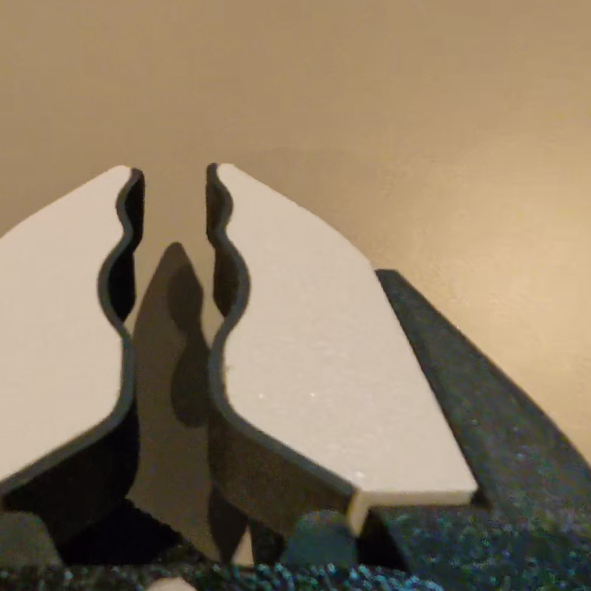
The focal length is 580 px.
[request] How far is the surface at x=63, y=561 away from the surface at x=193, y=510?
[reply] 3.8 centimetres
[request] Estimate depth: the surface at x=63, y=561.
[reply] 14.9 centimetres
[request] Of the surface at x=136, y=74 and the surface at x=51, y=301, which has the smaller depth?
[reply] the surface at x=51, y=301
